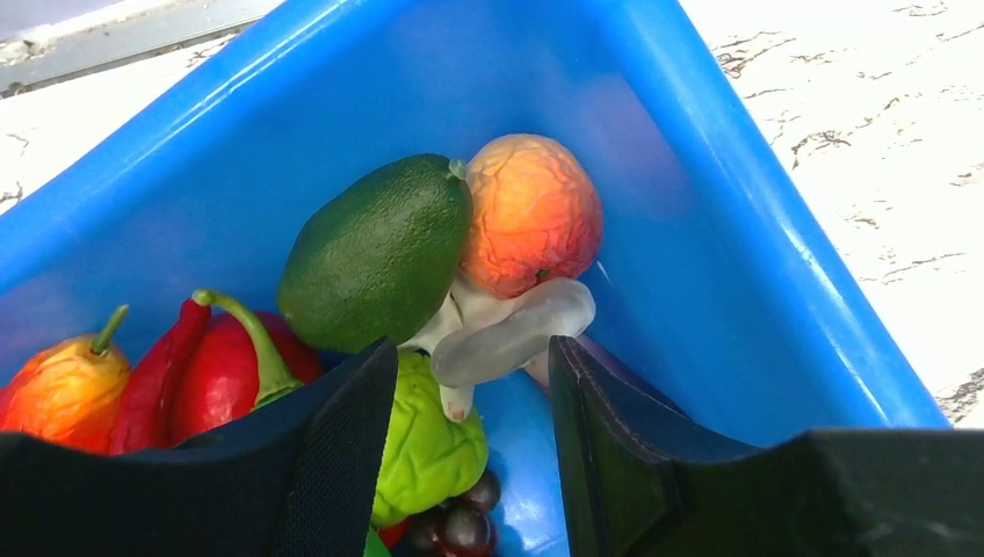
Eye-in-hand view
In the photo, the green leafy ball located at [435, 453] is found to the left of the gripper.
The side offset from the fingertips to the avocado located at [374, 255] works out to 3.1 cm to the left.
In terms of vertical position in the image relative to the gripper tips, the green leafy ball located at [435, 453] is further down.
